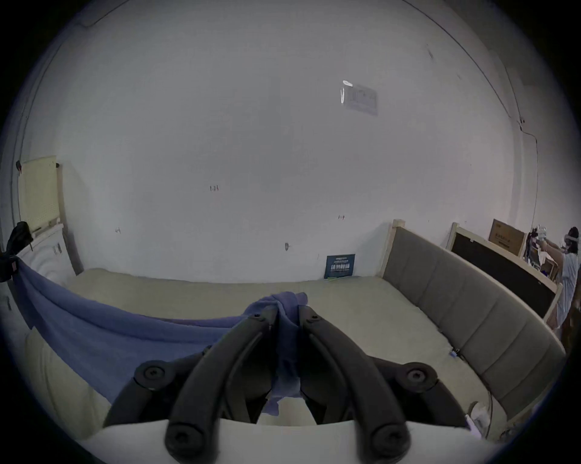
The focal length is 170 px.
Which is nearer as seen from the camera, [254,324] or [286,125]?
[254,324]

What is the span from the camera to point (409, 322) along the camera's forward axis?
0.54m

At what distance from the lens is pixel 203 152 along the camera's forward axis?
0.65 m

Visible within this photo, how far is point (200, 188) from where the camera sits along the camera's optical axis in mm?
695

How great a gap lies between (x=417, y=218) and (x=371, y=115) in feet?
2.56

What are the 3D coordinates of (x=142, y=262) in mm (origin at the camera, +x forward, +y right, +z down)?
(718, -824, 171)

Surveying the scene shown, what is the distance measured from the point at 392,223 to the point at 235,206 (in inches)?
35.22

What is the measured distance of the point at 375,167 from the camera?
0.84m

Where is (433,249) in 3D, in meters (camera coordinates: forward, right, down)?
(0.542, 0.585, 0.071)

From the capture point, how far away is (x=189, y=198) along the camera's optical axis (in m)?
0.69

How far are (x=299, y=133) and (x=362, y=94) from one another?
465mm

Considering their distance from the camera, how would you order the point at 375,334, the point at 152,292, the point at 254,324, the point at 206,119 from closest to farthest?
the point at 254,324, the point at 375,334, the point at 206,119, the point at 152,292

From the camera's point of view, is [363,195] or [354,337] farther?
[363,195]

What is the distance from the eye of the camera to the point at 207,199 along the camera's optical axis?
71.6cm

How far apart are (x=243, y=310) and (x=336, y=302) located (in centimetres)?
42.0

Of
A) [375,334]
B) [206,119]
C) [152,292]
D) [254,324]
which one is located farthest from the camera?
[152,292]

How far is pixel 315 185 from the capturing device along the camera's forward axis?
0.81m

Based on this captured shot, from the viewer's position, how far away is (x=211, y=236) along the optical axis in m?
0.77

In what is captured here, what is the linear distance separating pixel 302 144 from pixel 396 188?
25.06 inches

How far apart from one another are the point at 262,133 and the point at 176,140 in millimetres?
403

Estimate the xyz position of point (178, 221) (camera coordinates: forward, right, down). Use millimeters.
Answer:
(711, -540, -50)

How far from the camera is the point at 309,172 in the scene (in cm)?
78.1
